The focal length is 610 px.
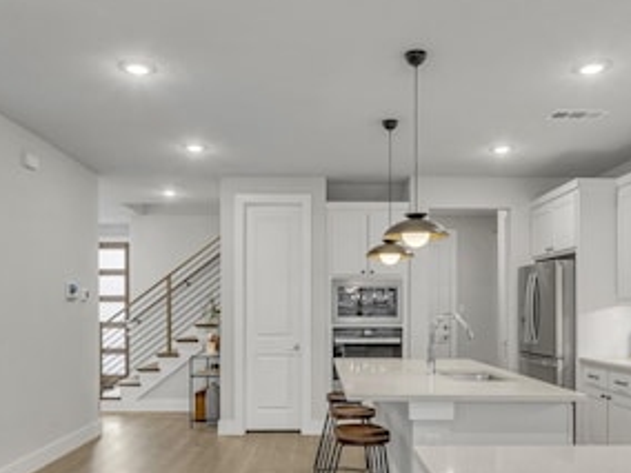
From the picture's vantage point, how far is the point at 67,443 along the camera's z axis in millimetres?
5274

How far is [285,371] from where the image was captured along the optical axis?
6.18 metres

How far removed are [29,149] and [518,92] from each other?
3621 millimetres

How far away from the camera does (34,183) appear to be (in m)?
4.98

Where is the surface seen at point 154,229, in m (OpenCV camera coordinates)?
(-2.38, -0.05, 9.25)

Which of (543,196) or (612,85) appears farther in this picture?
(543,196)

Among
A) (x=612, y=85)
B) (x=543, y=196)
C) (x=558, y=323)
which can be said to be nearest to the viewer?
(x=612, y=85)

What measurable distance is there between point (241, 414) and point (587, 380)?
130 inches

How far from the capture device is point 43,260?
5.04 metres

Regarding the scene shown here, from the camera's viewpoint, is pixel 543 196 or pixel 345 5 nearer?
pixel 345 5

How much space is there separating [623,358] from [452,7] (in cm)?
344

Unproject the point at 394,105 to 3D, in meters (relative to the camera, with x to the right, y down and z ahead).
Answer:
(0.54, -0.86, 4.30)

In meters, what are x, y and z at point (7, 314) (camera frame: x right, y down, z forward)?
(-2.21, 0.58, 4.43)

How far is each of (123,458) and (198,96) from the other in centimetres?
310

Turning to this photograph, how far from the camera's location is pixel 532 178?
6340mm

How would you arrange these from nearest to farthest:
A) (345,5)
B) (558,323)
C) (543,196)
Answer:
(345,5) < (558,323) < (543,196)

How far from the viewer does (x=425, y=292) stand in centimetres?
621

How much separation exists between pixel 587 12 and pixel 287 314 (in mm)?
4039

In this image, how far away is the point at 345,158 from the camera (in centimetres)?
572

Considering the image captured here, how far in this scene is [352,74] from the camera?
148 inches

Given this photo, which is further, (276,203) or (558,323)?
(276,203)

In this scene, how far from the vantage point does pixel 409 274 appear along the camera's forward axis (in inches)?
246

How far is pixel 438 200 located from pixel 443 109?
6.59ft
